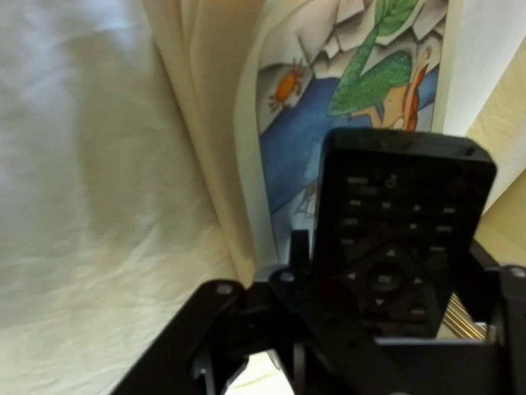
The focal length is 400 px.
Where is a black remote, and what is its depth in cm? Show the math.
Pixel: (405, 180)
Opposite edges: (315, 224), (471, 241)
Apparent size = sqrt((471 - 315)^2 + (241 - 224)^2) = 157 px
Actual size: about 5.4 cm
Distance = focal length * actual size / apparent size = 400 * 5.4 / 157 = 13.8 cm
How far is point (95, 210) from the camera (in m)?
0.137
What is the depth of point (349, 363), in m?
0.080
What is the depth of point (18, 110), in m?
0.110
